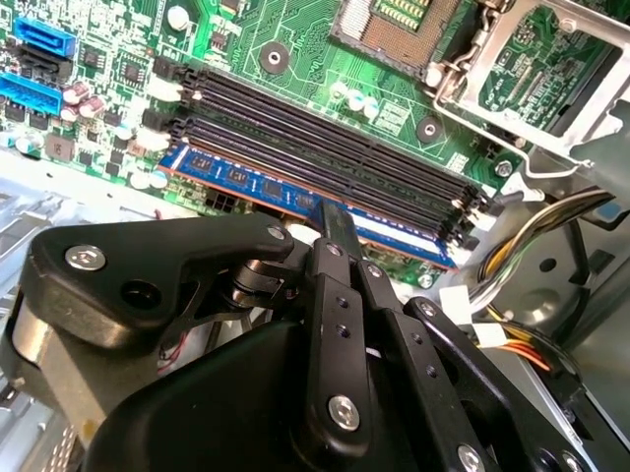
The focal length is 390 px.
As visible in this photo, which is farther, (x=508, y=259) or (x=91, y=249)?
(x=508, y=259)

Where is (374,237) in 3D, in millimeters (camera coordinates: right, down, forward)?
(27, 1, 171)

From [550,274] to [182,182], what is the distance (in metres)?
0.219

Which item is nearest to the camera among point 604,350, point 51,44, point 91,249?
point 91,249

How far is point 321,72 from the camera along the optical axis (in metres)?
0.162

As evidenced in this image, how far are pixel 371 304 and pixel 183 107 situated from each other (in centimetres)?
11.2

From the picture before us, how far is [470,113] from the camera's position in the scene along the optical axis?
16.8 centimetres

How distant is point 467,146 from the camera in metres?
0.181

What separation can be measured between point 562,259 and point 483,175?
8.8 cm

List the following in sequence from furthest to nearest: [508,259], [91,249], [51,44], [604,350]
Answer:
[604,350], [508,259], [51,44], [91,249]

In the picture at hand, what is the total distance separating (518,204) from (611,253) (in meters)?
0.075

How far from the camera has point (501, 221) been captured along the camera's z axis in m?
0.215

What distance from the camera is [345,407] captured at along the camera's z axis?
0.064 m

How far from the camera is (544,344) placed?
201 millimetres

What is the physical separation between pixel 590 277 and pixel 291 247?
0.213m

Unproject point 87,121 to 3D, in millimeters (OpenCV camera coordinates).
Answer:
(-99, -50, 168)

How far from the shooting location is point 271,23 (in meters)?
0.152

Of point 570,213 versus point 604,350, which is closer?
point 570,213

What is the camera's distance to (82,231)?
0.074 m

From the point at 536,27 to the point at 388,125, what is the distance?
70 mm

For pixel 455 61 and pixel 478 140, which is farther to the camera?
pixel 478 140

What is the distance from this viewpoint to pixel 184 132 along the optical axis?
0.163 meters

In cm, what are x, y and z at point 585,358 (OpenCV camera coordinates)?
(16.7, 7.6, 23.8)
